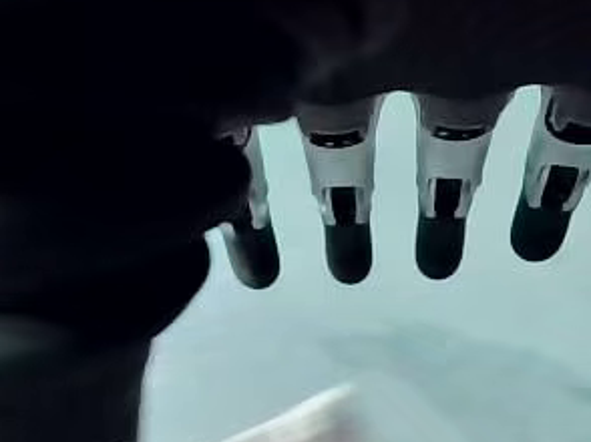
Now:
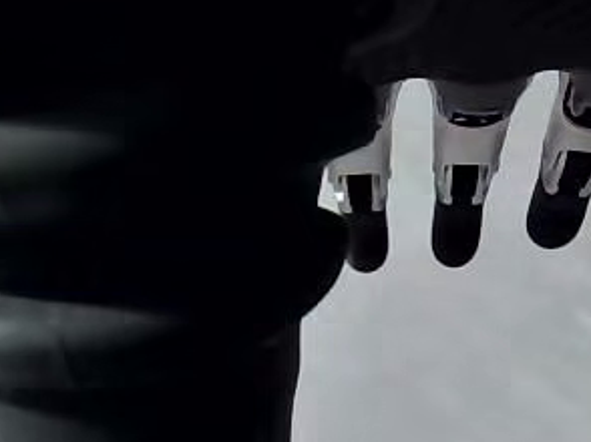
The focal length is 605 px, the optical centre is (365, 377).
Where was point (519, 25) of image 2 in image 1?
on the gripper
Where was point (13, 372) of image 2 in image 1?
on the gripper
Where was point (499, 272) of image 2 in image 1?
out of view
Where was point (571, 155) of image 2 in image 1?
on the gripper
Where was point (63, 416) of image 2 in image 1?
on the gripper
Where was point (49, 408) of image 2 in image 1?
on the gripper
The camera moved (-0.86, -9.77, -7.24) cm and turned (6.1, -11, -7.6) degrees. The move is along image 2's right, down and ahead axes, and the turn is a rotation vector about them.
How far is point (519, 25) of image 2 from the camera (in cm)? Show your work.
In image 1: it moves with the camera, so can't triangulate
Estimated depth ~ 7.4 cm
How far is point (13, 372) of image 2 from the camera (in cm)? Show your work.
In image 1: it moves with the camera, so can't triangulate
Estimated depth ~ 5.3 cm
